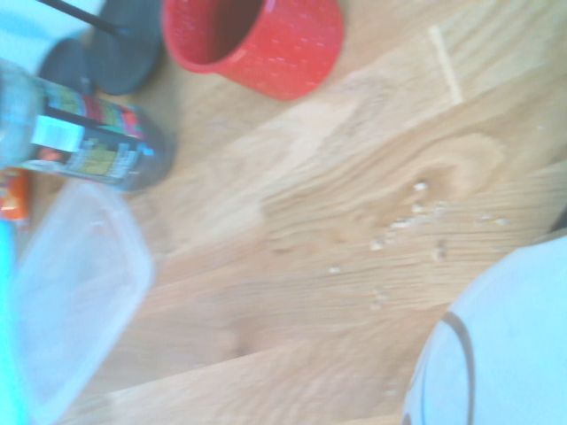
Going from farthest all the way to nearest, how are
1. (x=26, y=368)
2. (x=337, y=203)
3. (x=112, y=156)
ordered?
(x=26, y=368)
(x=112, y=156)
(x=337, y=203)

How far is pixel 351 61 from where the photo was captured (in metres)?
0.331

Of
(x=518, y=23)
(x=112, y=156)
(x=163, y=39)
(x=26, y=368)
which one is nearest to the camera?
(x=518, y=23)

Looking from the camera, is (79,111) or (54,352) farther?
(54,352)

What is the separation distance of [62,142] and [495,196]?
0.270 m

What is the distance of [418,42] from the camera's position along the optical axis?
0.306 meters

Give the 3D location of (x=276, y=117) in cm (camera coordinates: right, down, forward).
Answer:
(-0.6, -6.1, 36.3)

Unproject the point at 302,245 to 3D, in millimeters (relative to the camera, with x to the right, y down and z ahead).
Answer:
(11, 24, 342)

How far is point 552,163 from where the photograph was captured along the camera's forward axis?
26.0 cm

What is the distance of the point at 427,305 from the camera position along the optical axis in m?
0.291

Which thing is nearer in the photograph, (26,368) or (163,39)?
(163,39)

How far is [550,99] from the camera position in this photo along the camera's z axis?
0.263 meters

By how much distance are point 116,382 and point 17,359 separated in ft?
0.517

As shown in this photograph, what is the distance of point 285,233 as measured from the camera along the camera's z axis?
1.149 ft

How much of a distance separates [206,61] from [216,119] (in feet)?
0.233

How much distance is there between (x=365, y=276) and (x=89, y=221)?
0.277m

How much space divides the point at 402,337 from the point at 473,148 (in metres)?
0.109

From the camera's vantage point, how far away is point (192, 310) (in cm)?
39.4

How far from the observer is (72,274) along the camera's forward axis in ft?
1.608

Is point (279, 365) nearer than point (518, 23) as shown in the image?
No

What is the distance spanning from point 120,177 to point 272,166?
125 mm

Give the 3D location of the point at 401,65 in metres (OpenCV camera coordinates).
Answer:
(0.067, -0.082, 0.311)

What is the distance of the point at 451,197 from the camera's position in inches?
11.34
